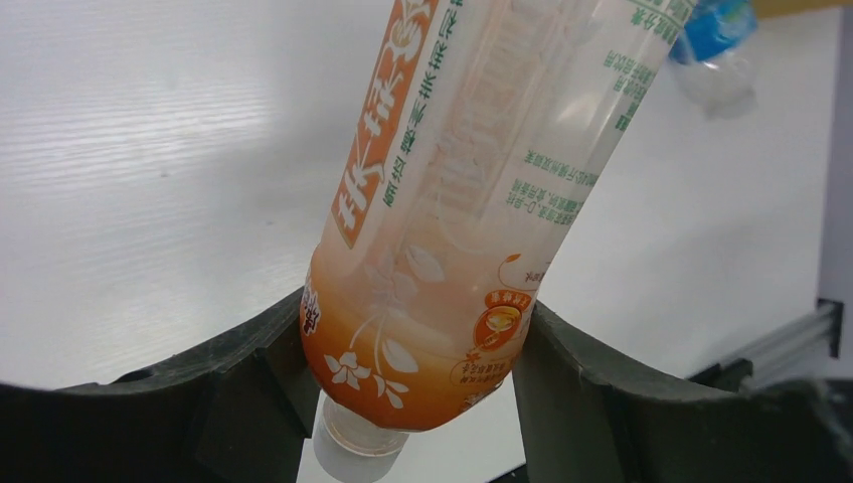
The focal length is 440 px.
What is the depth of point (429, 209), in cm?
8.5
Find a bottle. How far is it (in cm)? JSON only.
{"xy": [510, 81], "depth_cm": 7.5}
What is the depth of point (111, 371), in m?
0.28
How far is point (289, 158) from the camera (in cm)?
30.3
